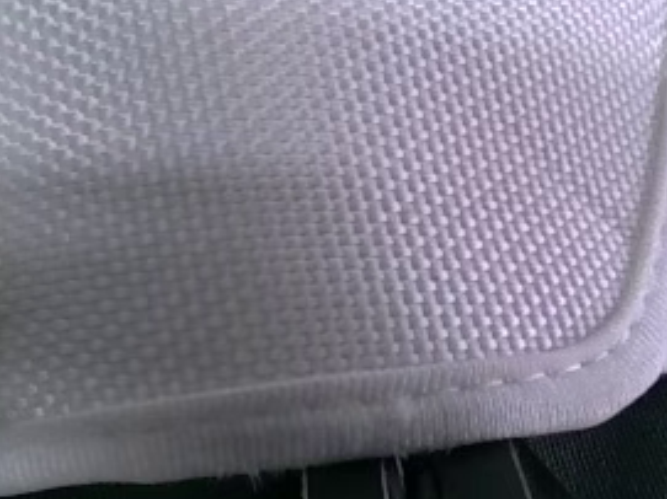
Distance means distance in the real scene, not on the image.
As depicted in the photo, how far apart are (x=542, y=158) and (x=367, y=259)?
19mm

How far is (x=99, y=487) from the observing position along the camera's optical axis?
3.31 inches

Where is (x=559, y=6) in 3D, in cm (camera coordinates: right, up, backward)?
(2.0, 2.1, -8.6)

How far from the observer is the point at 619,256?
82mm

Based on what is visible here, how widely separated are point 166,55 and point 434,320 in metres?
0.030

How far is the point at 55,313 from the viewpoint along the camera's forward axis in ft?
0.249

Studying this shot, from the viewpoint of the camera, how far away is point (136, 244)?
76 mm

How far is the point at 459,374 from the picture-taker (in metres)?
0.072

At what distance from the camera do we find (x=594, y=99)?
86 mm

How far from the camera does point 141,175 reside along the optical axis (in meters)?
0.076

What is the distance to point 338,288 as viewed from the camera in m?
0.074

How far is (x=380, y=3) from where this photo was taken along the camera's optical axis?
7.9 cm

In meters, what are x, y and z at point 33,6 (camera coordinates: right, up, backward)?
(-0.024, 0.019, -0.078)

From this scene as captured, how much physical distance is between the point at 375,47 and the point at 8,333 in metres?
0.037

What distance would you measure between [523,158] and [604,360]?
1.8 cm

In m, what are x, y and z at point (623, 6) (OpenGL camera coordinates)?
(0.027, 0.022, -0.090)
